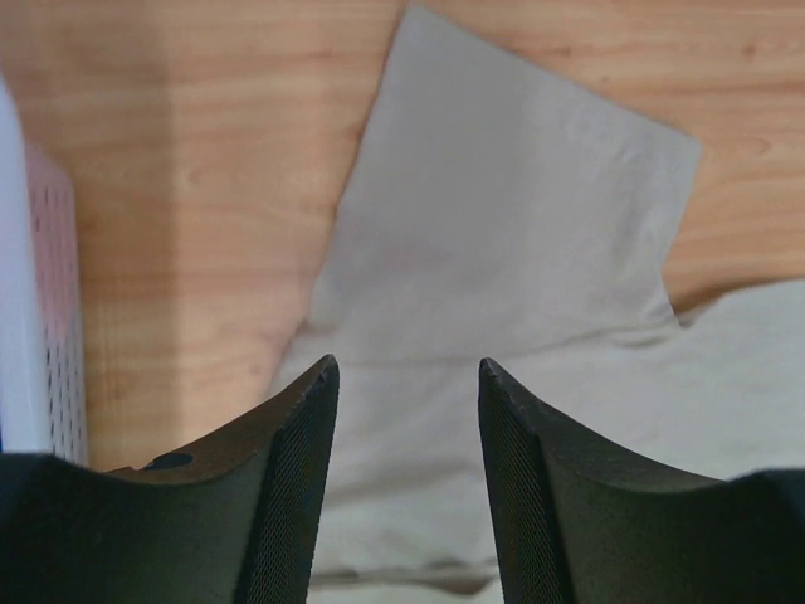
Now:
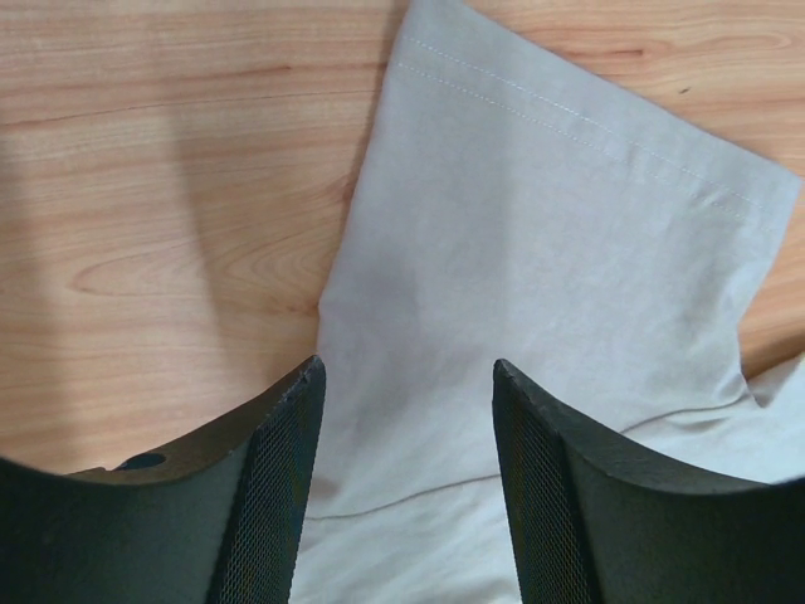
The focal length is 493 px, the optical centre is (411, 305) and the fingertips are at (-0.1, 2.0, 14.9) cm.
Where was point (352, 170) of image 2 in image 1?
[363, 121]
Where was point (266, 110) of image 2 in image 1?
[313, 78]
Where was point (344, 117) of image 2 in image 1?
[360, 85]
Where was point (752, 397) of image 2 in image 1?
[677, 321]
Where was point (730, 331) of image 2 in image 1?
[652, 262]
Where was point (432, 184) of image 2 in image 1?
[416, 134]
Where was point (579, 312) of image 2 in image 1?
[528, 237]
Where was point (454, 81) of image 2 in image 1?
[432, 70]
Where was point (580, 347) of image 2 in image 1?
[530, 266]
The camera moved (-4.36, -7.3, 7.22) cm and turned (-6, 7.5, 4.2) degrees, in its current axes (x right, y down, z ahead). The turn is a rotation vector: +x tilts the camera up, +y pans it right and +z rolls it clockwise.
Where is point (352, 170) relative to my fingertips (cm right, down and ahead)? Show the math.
Same point in image 1: (363, 121)
Lens distortion: small
With the camera's turn undone = (363, 121) rotated by (6, -7.5, -4.2) degrees = (276, 61)
Disparity in y = 61 - 170 = -109 px
Pixels from centre = 61 - 305 = -244 px
Depth = (focal length * move down - pixels from centre * move ahead) / disparity = (493 * (-7.3) - (-244) * 7.22) / (-109) = (-3598.9 - (-1761.68)) / (-109) = -1837.22 / (-109) = 16.9 cm
Right of the camera = (x - centre x) * depth / focal length = (352 - 411) * 16.9 / 493 = -2.0 cm
Down from the camera = (y - centre y) * depth / focal length = (170 - 305) * 16.9 / 493 = -4.6 cm
From the fingertips = (right, down, depth) - fingertips = (-2.0, -4.6, 16.9) - (-0.1, 2.0, 14.9) = (-1.9, -6.6, 2.0) cm
Between the fingers? no
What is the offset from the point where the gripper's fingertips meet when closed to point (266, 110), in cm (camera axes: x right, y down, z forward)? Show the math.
Same point in image 1: (313, 78)
Lens distortion: small
With the camera's turn undone = (313, 78) rotated by (6, -7.5, -4.2) degrees = (216, 13)
Disparity in y = 13 - 110 = -97 px
Pixels from centre = 13 - 305 = -292 px
Depth = (focal length * move down - pixels from centre * move ahead) / disparity = (493 * (-7.3) - (-292) * 7.22) / (-97) = (-3598.9 - (-2108.24)) / (-97) = -1490.66 / (-97) = 15.4 cm
Right of the camera = (x - centre x) * depth / focal length = (266 - 411) * 15.4 / 493 = -4.5 cm
Down from the camera = (y - centre y) * depth / focal length = (110 - 305) * 15.4 / 493 = -6.1 cm
From the fingertips = (right, down, depth) - fingertips = (-4.5, -6.1, 15.4) - (-0.1, 2.0, 14.9) = (-4.4, -8.1, 0.5) cm
Between the fingers? no
